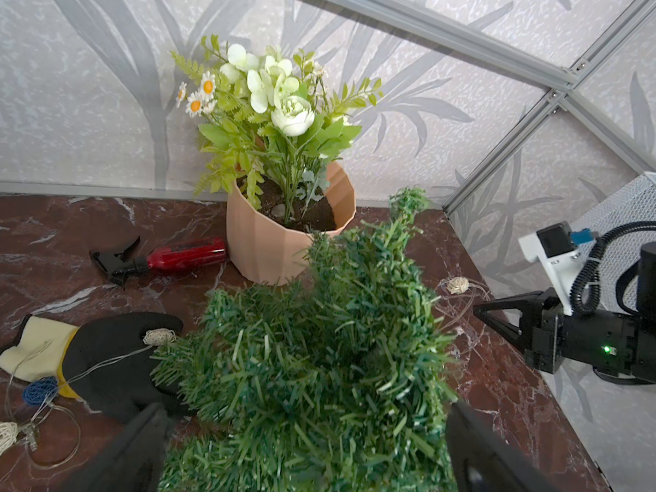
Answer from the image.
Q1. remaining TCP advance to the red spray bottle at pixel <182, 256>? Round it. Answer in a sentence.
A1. The forward offset of the red spray bottle at pixel <182, 256> from the gripper's fingertips along the gripper's axis is 37 cm.

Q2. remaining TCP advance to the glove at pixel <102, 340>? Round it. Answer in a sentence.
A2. The forward offset of the glove at pixel <102, 340> from the gripper's fingertips along the gripper's axis is 24 cm.

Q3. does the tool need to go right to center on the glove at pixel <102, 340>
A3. no

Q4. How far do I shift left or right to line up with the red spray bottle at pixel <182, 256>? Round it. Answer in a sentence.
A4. Lining my fingers up with the red spray bottle at pixel <182, 256> takes a sideways move of 20 cm left.

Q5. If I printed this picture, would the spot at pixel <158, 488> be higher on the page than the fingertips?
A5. No.

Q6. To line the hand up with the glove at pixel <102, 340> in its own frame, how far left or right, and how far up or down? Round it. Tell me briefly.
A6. Move 26 cm left and 20 cm down.

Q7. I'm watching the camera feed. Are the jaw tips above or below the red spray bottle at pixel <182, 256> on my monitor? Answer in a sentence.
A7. The jaw tips appear below the red spray bottle at pixel <182, 256> in the photo.

